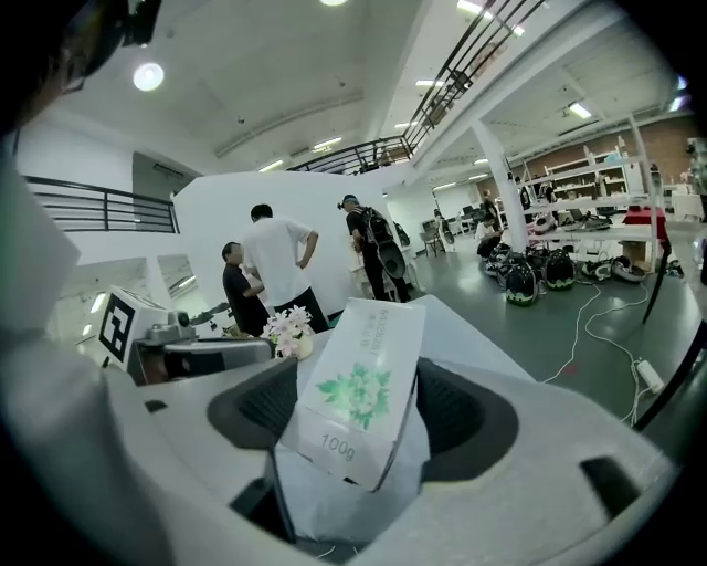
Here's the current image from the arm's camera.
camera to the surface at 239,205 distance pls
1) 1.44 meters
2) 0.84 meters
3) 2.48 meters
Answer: 3)
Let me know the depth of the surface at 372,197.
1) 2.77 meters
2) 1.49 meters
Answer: 1)
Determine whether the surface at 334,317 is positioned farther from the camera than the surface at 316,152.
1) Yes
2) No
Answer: 2)
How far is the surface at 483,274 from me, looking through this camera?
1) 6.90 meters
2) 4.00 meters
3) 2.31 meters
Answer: 3)
